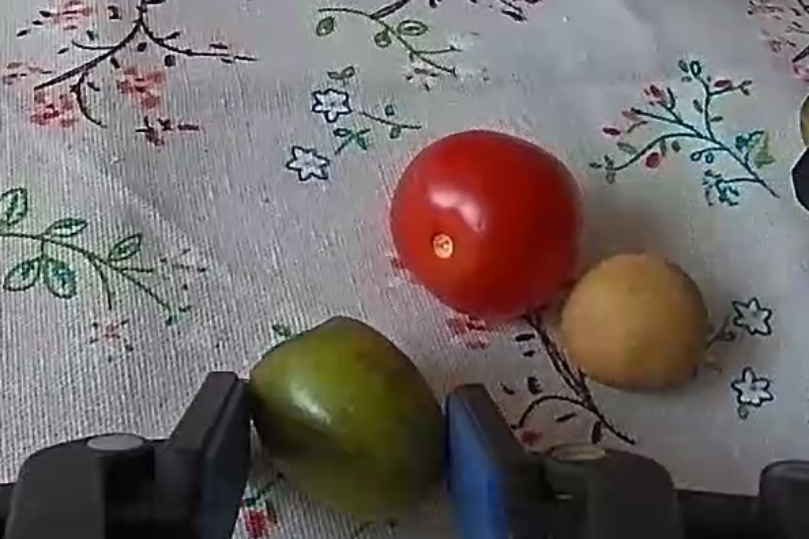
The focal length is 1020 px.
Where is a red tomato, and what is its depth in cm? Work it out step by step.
Location: (485, 213)
Opposite edges: (394, 193), (577, 254)
Size in the image = √((577 - 394)² + (254 - 193)²) = 193 px
Actual size ≈ 3.5 cm
Distance = focal length × actual size / size in the image = 1020 × 3.5 / 193 = 18.5 cm
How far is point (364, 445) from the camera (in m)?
0.142
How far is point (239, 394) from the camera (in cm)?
14.1
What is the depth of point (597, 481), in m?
0.099
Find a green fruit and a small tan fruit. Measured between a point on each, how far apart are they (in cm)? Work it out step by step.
Green fruit: at (349, 415), depth ≈ 14.3 cm
Small tan fruit: at (636, 317), depth ≈ 17.6 cm
Offset in the image plane ≈ 5.2 cm
Depth offset = 17.6 - 14.3 = 3.3 cm
Straight-line distance = √(offset in the image plane² + depth offset²) = √(5.2² + 3.3²) = 6.2 cm
